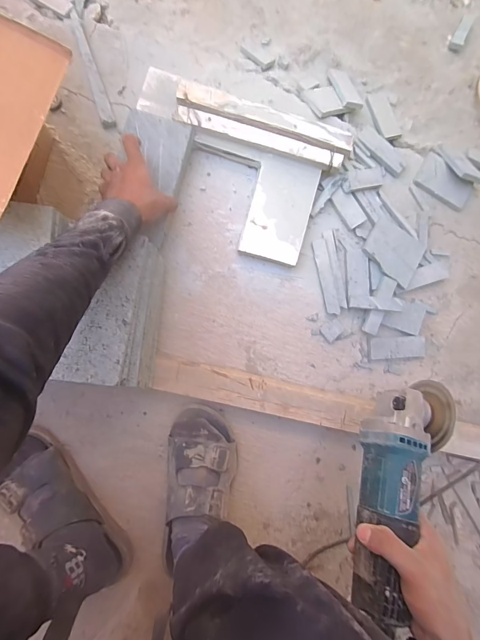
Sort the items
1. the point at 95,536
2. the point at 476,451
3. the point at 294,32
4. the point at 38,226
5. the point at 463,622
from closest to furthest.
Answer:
the point at 463,622 → the point at 38,226 → the point at 95,536 → the point at 476,451 → the point at 294,32

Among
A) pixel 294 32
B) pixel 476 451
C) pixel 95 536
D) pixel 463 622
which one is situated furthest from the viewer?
pixel 294 32

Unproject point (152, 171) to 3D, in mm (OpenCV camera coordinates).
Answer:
(-135, -230, 503)

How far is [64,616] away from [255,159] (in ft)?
2.130

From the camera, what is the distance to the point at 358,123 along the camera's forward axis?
62.5 centimetres

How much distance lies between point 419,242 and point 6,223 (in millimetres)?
629

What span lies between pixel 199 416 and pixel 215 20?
0.743m

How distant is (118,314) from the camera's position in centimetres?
40.4

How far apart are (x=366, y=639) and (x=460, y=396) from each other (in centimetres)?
53.6

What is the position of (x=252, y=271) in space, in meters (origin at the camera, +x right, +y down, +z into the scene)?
(0.022, -0.082, 0.553)

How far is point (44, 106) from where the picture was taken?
1.114ft

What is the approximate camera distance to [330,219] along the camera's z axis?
569mm

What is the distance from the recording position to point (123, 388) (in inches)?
20.50

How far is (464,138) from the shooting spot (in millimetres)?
661

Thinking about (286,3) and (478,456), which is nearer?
(478,456)

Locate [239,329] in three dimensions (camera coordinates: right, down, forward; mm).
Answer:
(0, 16, 548)

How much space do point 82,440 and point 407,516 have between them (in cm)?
45.9

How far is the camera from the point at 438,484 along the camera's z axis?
57.0cm

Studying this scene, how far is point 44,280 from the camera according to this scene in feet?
0.866

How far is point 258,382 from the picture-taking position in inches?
20.13

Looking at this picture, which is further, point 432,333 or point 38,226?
point 432,333

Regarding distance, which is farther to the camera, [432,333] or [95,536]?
[432,333]

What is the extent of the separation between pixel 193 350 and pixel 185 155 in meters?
0.312
